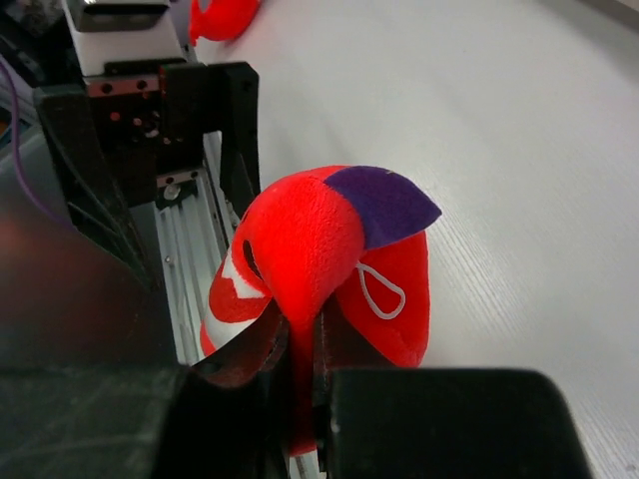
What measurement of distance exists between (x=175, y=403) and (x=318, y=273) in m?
0.089

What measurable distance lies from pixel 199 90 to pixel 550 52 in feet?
1.242

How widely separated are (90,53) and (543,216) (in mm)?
375

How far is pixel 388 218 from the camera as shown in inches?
5.66

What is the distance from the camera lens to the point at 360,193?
0.466 feet

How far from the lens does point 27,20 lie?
0.234 m

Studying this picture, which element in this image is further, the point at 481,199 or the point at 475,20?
the point at 475,20

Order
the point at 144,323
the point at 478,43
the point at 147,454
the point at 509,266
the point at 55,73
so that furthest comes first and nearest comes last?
the point at 144,323 → the point at 478,43 → the point at 509,266 → the point at 55,73 → the point at 147,454

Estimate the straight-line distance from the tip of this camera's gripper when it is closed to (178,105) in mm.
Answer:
178

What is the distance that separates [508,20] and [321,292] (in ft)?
1.594

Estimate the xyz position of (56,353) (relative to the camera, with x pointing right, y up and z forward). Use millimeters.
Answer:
(-381, -160, 560)

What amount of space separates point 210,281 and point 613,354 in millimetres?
415

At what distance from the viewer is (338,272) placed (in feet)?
0.411

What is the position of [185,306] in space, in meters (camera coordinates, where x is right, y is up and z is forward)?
(-0.172, -0.081, 0.495)

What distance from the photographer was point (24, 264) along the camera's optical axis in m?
0.674

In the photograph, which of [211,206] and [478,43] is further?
[211,206]

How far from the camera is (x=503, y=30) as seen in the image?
0.453m

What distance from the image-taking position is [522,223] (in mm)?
368

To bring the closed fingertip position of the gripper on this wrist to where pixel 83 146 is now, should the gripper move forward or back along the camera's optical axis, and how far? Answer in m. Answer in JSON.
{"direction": "forward", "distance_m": 0.067}

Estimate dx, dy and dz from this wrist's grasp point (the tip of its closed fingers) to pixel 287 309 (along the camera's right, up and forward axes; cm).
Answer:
(-0.5, 0.0, -3.7)

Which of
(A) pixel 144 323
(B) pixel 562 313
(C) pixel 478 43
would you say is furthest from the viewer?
(A) pixel 144 323

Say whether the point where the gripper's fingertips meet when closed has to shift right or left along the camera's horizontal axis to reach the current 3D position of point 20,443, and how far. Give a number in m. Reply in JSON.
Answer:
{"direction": "left", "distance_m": 0.018}

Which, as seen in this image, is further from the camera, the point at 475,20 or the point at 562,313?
the point at 475,20

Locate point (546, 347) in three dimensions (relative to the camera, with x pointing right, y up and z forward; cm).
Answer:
(18.6, -8.7, 32.4)

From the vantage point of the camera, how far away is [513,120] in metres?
0.409

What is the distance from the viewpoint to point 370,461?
29 millimetres

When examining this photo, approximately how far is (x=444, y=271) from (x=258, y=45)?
0.483m
